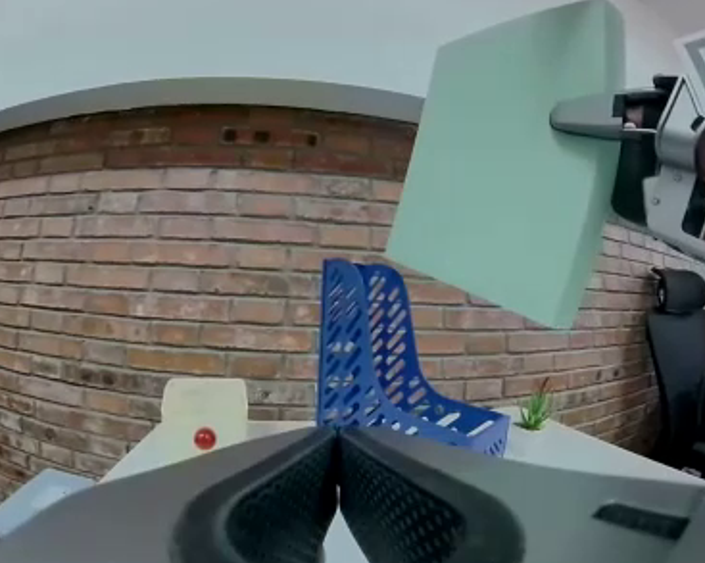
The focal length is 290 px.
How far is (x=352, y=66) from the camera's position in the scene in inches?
20.22

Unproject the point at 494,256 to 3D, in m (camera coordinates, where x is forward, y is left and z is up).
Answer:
(0.274, -0.142, 0.025)

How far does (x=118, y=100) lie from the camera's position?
0.490 m

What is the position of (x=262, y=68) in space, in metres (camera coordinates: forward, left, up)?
(0.482, 0.174, 0.422)

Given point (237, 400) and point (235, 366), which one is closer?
point (237, 400)

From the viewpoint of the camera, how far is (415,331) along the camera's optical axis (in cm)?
64.9

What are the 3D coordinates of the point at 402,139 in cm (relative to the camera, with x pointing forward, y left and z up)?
(68.1, -12.6, 35.5)

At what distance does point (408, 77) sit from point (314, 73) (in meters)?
0.196

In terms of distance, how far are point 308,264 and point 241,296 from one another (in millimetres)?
159

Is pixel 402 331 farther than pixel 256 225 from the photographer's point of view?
No

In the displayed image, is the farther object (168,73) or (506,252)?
(168,73)

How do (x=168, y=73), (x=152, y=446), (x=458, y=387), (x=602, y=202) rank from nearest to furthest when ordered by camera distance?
(x=602, y=202) < (x=152, y=446) < (x=168, y=73) < (x=458, y=387)

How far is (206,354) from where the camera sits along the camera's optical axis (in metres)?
0.561

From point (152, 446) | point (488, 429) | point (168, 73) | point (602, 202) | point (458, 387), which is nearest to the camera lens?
point (602, 202)

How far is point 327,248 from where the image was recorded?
62.7 centimetres

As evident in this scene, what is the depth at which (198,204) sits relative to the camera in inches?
22.97

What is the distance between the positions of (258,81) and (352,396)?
599mm

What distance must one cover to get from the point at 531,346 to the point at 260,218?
29.86 inches

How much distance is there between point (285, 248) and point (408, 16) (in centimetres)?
62.7

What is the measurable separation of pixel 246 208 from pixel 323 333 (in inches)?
13.92

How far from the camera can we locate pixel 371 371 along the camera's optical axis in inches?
13.09

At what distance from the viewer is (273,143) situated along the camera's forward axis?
62.3cm

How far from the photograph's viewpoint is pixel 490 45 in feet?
0.886
